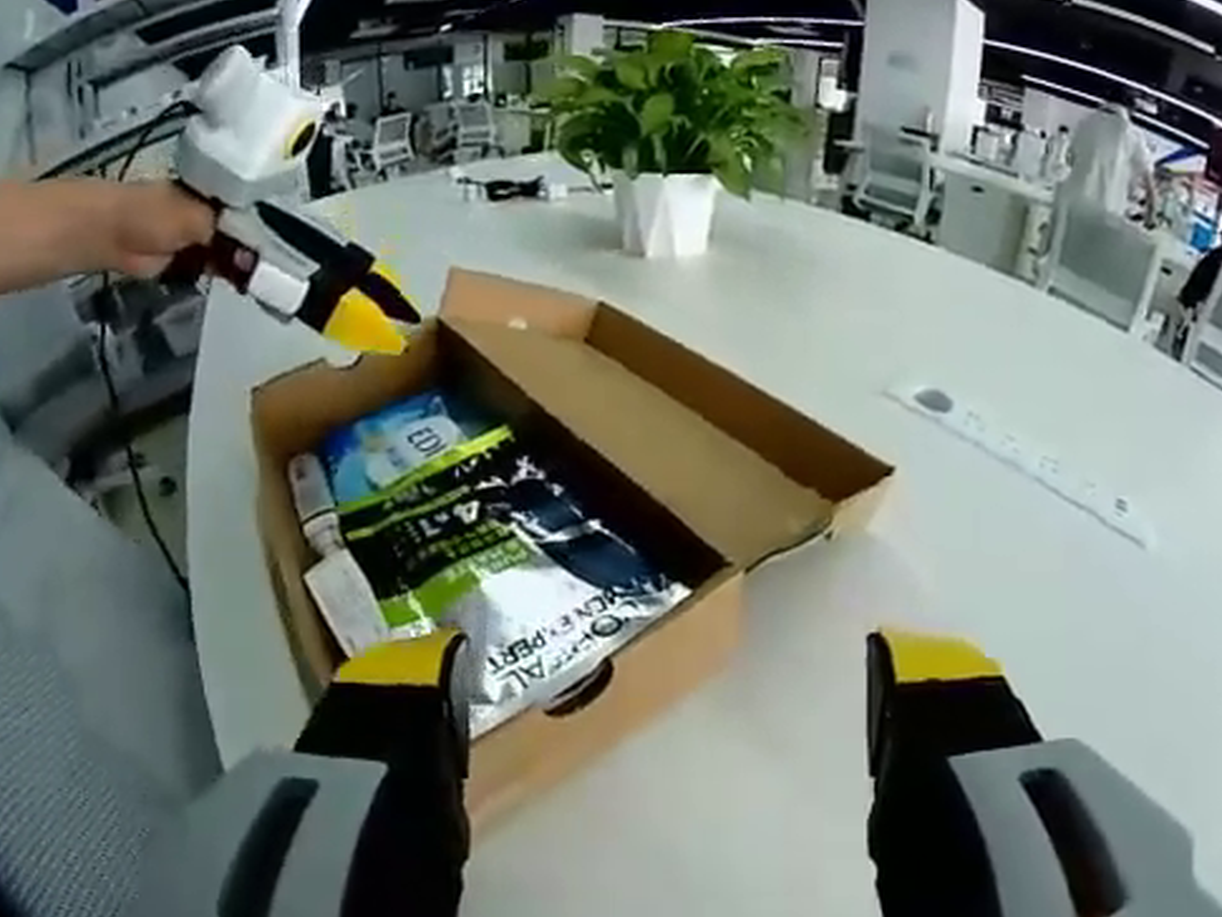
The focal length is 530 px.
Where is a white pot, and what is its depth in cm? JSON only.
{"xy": [666, 212], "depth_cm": 69.6}
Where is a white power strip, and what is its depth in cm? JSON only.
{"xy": [1112, 510], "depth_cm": 33.2}
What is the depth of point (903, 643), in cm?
9.3
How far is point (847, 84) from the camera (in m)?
4.967
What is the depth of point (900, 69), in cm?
419.9
